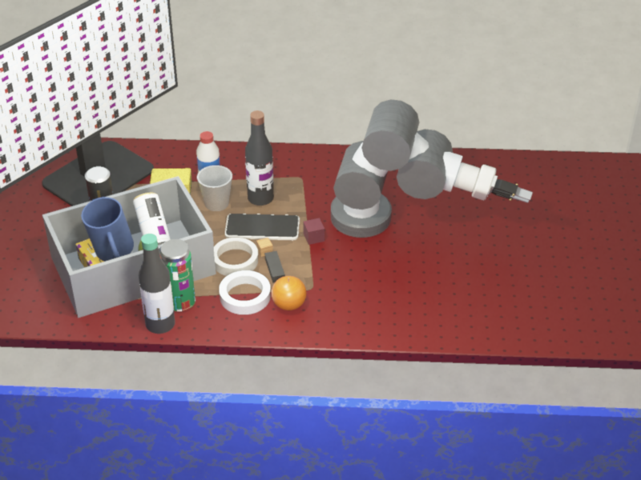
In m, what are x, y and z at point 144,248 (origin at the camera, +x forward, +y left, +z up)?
(2.203, 0.332, -0.016)

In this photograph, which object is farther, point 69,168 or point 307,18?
point 307,18

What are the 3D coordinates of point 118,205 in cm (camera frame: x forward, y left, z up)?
(236.9, 41.1, 7.1)

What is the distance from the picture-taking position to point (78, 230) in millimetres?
2477

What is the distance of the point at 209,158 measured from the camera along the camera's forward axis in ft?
8.540

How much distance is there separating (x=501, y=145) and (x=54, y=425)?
2.450 meters

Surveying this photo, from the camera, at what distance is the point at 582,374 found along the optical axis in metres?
3.365

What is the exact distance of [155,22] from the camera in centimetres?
260.8

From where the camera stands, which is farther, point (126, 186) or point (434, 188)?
point (126, 186)

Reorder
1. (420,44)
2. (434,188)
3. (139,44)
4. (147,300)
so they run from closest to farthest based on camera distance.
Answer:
(147,300) → (434,188) → (139,44) → (420,44)

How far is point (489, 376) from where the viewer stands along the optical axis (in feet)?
11.015

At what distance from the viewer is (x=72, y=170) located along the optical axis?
270.5cm

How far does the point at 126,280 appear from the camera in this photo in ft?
7.745

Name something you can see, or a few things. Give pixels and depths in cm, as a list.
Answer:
- cube (264,246): 248.6 cm
- monitor (82,92): 252.9 cm

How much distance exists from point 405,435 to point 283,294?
426mm

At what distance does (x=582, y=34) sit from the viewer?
15.445ft

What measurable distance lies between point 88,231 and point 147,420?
0.464m

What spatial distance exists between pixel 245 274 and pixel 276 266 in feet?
0.236
